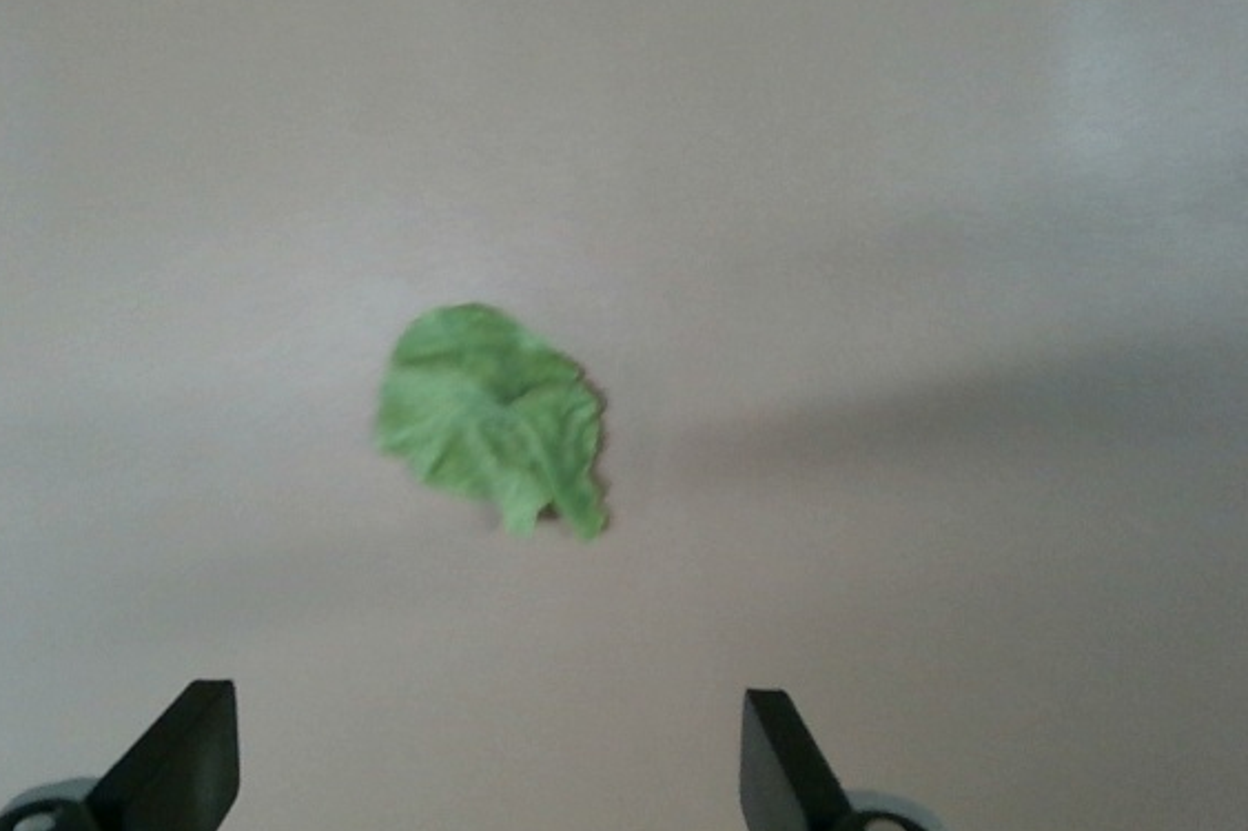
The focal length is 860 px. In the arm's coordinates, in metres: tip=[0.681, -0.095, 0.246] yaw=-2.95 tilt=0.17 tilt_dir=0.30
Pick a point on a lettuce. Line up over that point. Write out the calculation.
Lettuce: pixel (493, 419)
Going straight down, the gripper lands at: (613, 481)
Offset right in the image: about -0.053 m
Offset up in the image: about 0.031 m
Image right, in the arm's axes = (cos(yaw), sin(yaw)) = (cos(-2.95), sin(-2.95)) = (-0.982, -0.190)
Image up, in the arm's axes = (-sin(yaw), cos(yaw)) = (0.190, -0.982)
Move = offset right * image right + offset up * image up = -0.053 * (-0.982, -0.190) + 0.031 * (0.190, -0.982) = (0.058, -0.020) m
Target = tip + move = (0.681, -0.095) + (0.058, -0.020) = (0.739, -0.115) m
Distance to move = sqrt(0.058^2 + (-0.020)^2) = 0.061 m
Lined up before moving (within 0.02 m)? 0.061 >= 0.02, so no
